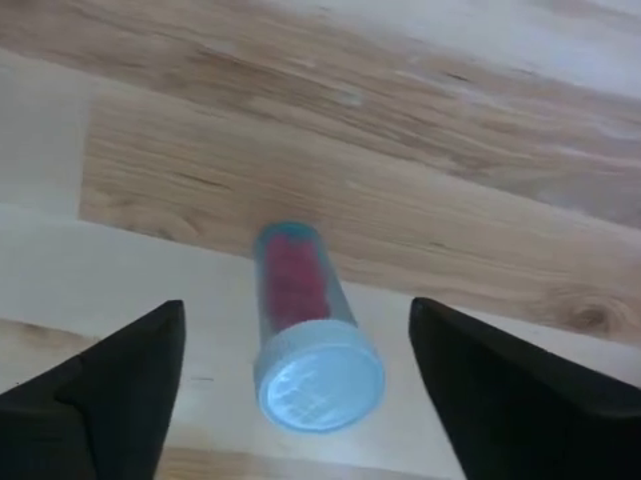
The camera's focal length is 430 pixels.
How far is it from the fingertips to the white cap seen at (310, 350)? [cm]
2.9
